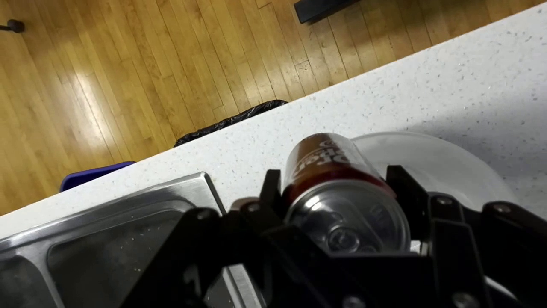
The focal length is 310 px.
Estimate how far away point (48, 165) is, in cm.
170.9
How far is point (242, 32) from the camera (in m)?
1.246
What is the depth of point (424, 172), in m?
0.276
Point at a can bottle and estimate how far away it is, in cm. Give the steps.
Position in the image: (344, 208)
Endpoints: (283, 195), (392, 190)
Size in pixels = √((392 - 283)² + (195 - 190)²) = 109 px
True size ≈ 4.8 cm
Depth = focal length × true size / size in pixels = 310 × 4.8 / 109 = 13.7 cm
